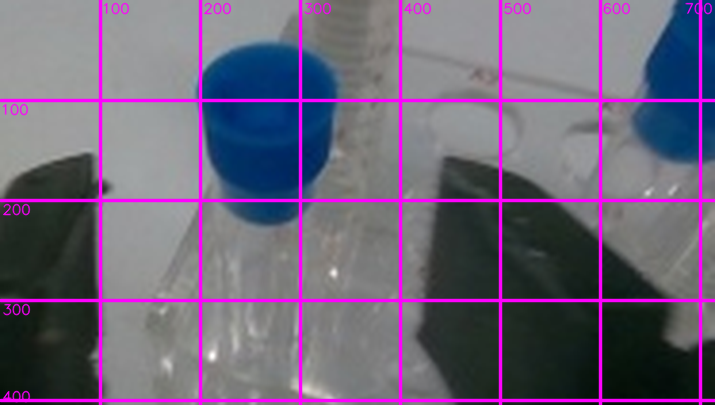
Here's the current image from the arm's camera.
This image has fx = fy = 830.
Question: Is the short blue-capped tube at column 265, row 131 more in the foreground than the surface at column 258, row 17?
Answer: Yes

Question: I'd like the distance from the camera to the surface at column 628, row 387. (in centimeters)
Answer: It's roughly 7.7 centimeters from the lens.

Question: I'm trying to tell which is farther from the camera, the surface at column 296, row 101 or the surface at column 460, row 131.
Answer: The surface at column 460, row 131 is deeper.

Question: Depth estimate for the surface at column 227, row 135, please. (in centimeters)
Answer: The camera is 9.4 centimeters from the surface at column 227, row 135.

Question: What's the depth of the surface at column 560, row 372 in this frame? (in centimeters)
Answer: About 7.8 centimeters.

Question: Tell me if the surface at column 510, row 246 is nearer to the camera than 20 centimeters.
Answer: Yes

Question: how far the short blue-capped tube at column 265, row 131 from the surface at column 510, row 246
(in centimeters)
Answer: Looks like 2.9 centimeters.

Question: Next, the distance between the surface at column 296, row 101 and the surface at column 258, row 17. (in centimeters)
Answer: It's about 18.8 centimeters.

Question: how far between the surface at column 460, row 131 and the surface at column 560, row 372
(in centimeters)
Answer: I get 9.1 centimeters.

